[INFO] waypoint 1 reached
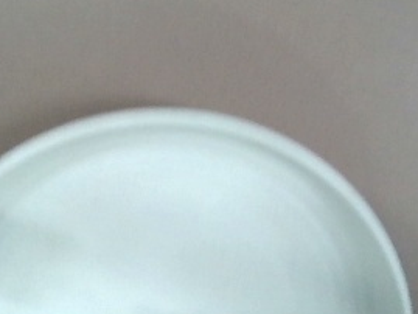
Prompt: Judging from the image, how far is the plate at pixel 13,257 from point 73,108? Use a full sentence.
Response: distance from the plate at pixel 13,257 to point 73,108 is roughly 6.2 cm

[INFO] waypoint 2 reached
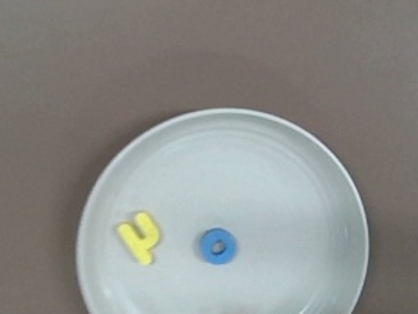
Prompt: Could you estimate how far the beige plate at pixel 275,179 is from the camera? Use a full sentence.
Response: The z-distance from the camera to the beige plate at pixel 275,179 is 41.8 cm.

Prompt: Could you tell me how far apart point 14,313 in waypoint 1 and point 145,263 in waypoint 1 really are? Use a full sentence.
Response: The straight-line distance between point 14,313 in waypoint 1 and point 145,263 in waypoint 1 is 5.5 cm.

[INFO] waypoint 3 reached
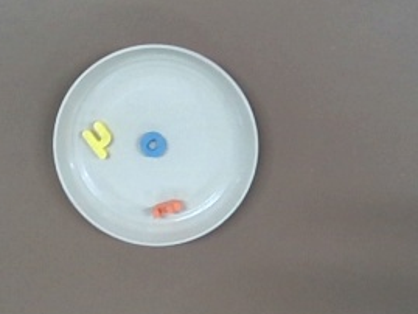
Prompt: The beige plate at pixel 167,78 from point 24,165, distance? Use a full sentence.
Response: distance from the beige plate at pixel 167,78 to point 24,165 is roughly 17.3 cm

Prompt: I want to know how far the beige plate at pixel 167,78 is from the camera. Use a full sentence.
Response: Looking through the camera, the beige plate at pixel 167,78 is about 58.6 cm away.

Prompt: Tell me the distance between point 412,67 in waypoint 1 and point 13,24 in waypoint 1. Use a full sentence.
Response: From point 412,67 in waypoint 1 to point 13,24 in waypoint 1 it is 15.6 cm.

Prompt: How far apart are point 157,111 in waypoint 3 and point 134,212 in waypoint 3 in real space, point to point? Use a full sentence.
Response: The distance from point 157,111 in waypoint 3 to point 134,212 in waypoint 3 is 10.7 cm.

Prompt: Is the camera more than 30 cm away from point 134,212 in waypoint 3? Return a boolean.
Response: true

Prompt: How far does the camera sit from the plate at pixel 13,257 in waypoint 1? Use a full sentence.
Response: From the lens, the plate at pixel 13,257 in waypoint 1 is about 23.0 cm away.

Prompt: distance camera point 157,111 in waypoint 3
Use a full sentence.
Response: The camera sees point 157,111 in waypoint 3 at a depth of 59.4 cm.

